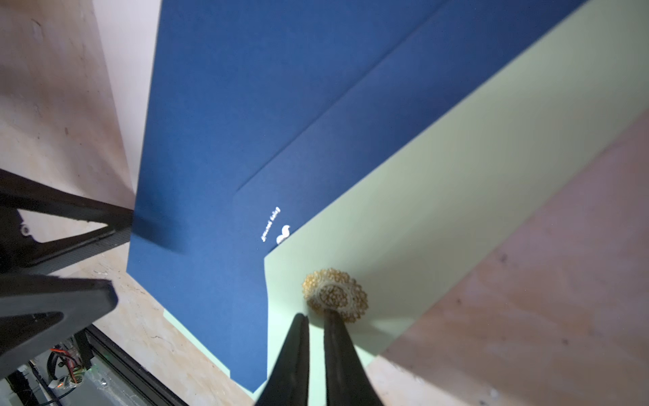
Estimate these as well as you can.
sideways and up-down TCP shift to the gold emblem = Right: 0.7 centimeters, up: 1.4 centimeters
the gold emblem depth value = 9.0 centimeters
